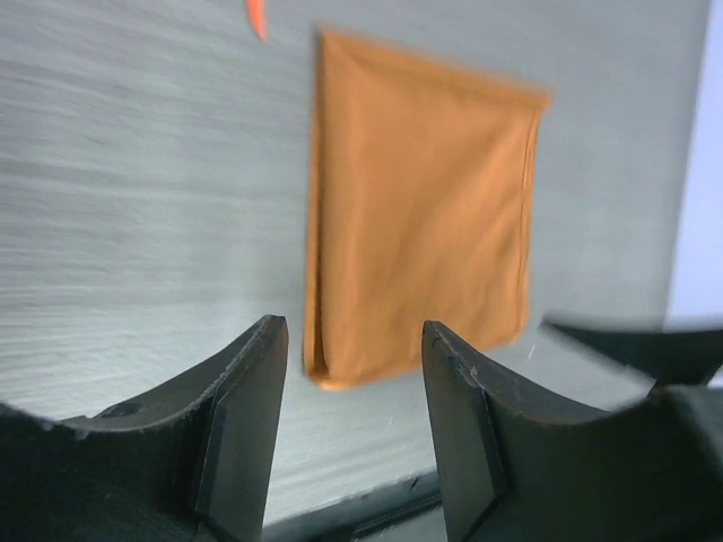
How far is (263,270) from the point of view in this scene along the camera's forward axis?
287mm

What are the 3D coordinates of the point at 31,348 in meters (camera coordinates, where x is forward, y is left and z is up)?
(0.219, 0.166, -0.037)

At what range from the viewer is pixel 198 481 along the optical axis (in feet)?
0.226

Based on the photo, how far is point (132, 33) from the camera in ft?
0.754

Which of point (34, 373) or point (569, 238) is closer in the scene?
point (34, 373)

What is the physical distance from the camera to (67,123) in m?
0.218

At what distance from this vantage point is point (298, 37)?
0.928 ft

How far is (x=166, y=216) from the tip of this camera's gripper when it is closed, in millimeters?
155

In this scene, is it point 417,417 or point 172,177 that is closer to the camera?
point 172,177

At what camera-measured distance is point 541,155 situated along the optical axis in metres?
0.445

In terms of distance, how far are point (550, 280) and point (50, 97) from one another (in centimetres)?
45.4

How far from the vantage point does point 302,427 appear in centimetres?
31.7

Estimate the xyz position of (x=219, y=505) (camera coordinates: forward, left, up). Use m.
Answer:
(0.079, 0.026, -0.042)

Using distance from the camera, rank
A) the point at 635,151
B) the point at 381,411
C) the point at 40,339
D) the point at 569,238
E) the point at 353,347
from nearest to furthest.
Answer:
the point at 40,339, the point at 353,347, the point at 381,411, the point at 569,238, the point at 635,151

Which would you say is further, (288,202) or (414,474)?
(414,474)

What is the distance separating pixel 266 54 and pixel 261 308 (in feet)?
0.522

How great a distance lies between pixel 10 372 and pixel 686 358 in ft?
1.143

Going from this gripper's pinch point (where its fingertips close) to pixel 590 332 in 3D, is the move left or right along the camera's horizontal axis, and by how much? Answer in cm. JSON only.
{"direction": "right", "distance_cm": 14.6}

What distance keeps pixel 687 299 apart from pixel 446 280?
0.534m

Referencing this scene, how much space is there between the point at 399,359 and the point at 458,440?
26.7 centimetres

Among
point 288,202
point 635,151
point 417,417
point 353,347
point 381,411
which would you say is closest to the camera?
point 288,202

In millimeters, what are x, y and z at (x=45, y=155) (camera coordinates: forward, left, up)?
(214, 155, 58)

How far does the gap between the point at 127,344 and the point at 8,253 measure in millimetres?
72

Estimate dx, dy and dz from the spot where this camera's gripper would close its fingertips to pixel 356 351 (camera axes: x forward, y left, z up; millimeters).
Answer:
(189, 1, -41)

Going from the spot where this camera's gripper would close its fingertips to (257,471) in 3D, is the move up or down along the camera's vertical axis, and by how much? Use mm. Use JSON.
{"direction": "down", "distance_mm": 29}

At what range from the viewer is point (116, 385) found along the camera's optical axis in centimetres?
24.4

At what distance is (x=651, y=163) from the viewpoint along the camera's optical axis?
58.8cm
